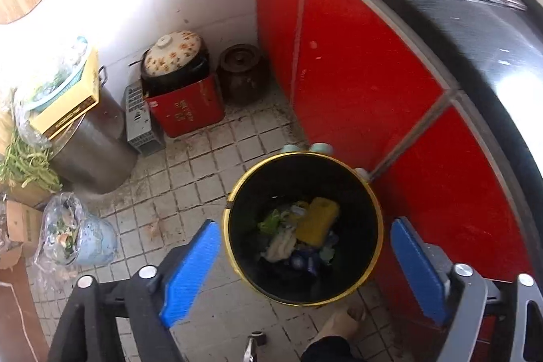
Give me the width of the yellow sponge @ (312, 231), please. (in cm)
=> 5.9 centimeters
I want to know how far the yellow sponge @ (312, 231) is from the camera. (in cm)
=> 48.6 centimeters
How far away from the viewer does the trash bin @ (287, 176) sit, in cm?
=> 46.9 centimeters
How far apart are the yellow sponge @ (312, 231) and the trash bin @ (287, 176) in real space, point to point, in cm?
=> 12.5 centimeters
